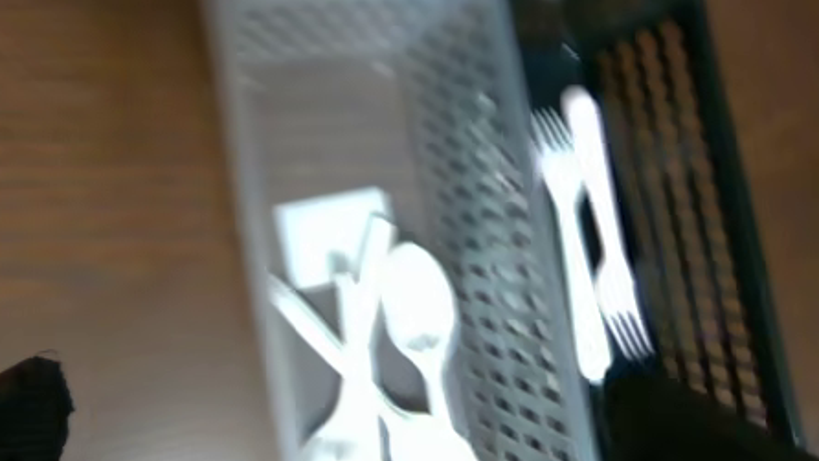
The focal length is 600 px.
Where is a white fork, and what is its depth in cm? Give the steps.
Position in the image: (551, 134)
Opposite edges: (549, 112), (602, 381)
Apparent span = sqrt((602 - 549)^2 + (381 - 112)^2) = 274 px
Real span ≈ 16.0 cm
Depth = focal length * real span / apparent span = 600 * 16.0 / 274 = 35.0 cm
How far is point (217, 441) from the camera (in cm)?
29.3
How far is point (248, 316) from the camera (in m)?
0.305
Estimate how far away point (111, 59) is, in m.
0.304
